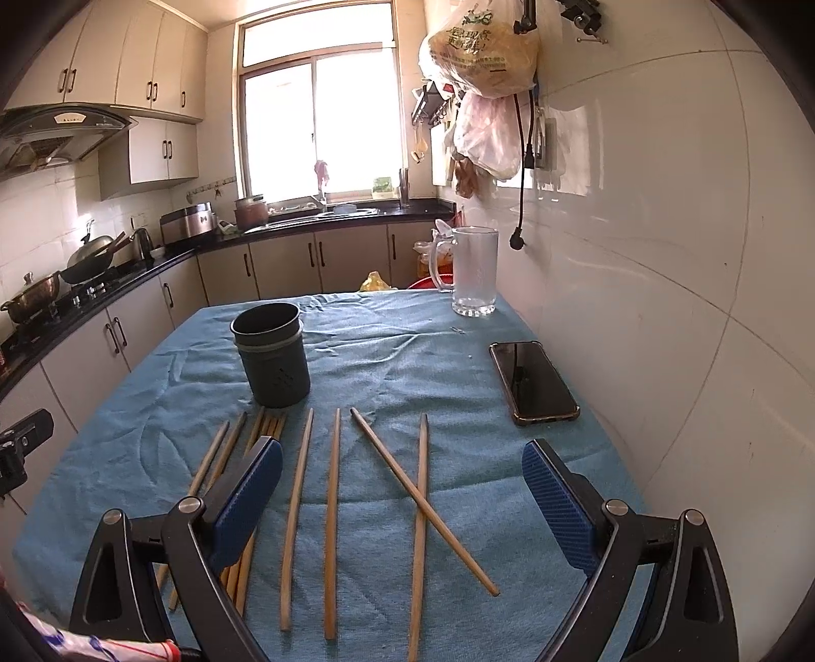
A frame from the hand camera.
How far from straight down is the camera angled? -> 63°.
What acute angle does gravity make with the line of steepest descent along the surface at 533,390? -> 86°.
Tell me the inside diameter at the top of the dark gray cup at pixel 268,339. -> 71mm.
